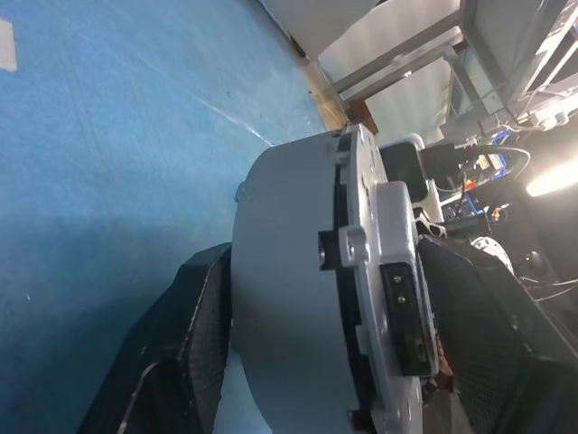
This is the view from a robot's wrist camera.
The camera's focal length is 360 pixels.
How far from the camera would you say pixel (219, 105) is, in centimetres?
Close to 26.4 centimetres.
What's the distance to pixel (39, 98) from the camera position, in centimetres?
Around 12.4 centimetres.
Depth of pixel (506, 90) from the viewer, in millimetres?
862 millimetres from the camera.
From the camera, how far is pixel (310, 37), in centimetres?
Roughly 80.2 centimetres from the viewpoint.
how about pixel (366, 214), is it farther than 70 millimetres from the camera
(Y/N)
Y
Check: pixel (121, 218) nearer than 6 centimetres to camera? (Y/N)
N
